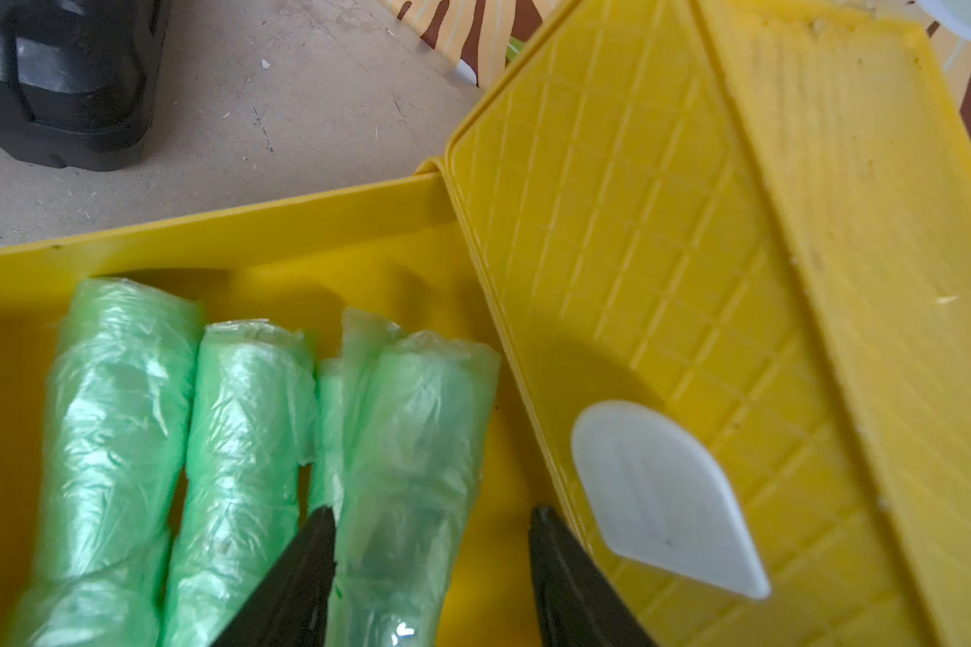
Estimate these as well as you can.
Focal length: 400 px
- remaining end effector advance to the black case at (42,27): 10.6 centimetres
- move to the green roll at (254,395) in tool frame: 5.7 centimetres left / 0.7 centimetres up / 3.7 centimetres forward
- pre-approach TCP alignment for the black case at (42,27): 14.2 centimetres left / 10.7 centimetres up
